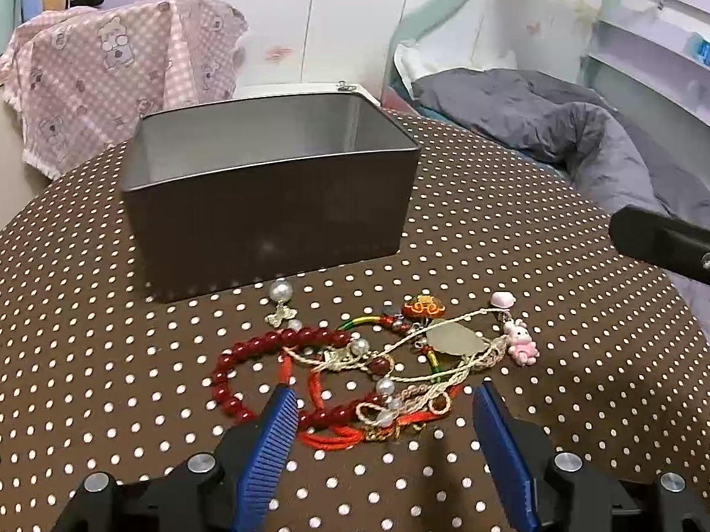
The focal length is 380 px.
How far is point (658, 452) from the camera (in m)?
0.149
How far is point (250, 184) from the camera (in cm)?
14.6
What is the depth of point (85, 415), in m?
0.118
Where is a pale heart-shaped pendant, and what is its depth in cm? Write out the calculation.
Position in the image: (452, 338)
Endpoints: (431, 328), (477, 353)
Span in pixels = √((477 - 431)² + (353 - 328)²) = 52 px
Actual span ≈ 2.5 cm
Depth = focal length × actual span / span in pixels = 380 × 2.5 / 52 = 18.3 cm
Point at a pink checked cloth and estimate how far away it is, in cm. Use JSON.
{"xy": [99, 95], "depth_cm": 60.3}
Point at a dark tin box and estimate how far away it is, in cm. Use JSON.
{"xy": [238, 192], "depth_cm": 14.5}
